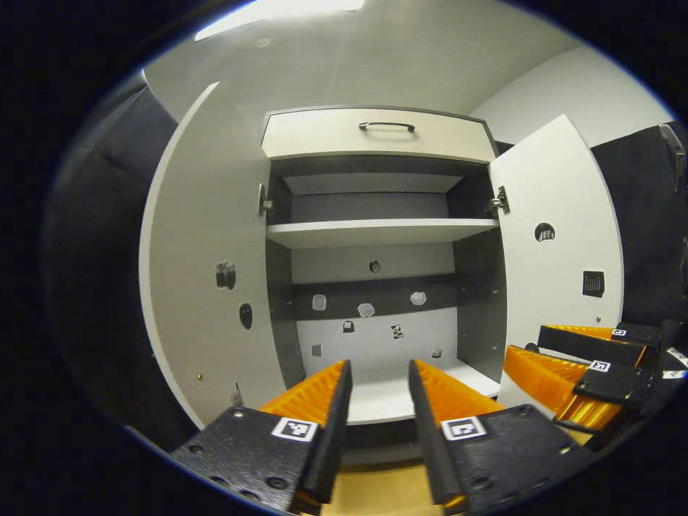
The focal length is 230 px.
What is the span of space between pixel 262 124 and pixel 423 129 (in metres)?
0.18

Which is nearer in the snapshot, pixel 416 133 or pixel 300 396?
pixel 300 396

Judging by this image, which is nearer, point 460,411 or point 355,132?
point 460,411

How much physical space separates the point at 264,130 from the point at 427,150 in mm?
175

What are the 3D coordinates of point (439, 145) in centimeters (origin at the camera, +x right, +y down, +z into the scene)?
(9.5, -13.5, 19.8)

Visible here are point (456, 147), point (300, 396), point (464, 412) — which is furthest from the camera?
point (456, 147)

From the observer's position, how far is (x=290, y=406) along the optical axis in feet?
0.26

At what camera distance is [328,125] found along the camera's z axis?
20.2 cm

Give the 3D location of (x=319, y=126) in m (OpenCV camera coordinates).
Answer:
(-0.031, -0.154, 0.201)

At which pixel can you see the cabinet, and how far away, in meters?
(380, 136), 0.198 meters

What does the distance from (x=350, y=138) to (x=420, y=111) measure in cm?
10.1

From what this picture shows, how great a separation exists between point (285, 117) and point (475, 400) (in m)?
0.31

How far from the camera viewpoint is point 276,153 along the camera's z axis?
0.20 metres

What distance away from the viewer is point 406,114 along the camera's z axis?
0.20 m

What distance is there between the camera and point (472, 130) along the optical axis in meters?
0.20

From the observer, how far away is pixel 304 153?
0.647 feet

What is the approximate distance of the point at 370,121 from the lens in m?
0.20

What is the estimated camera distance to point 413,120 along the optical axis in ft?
0.67
